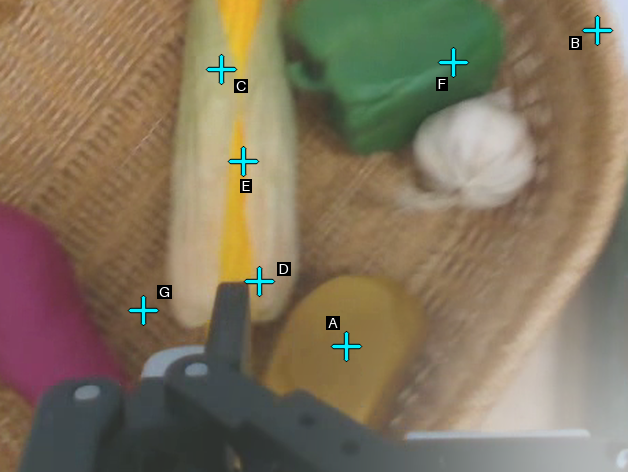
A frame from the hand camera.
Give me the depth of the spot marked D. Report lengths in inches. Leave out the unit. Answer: 12.7
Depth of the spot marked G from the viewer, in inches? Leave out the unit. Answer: 14.6
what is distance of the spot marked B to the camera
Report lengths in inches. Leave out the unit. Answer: 12.5
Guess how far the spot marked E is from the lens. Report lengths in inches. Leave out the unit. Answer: 12.8
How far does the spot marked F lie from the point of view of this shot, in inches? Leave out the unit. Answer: 13.0
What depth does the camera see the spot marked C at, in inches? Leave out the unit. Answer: 13.4
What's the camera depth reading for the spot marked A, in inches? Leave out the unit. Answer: 12.1
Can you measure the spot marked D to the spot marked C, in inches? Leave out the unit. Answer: 3.5
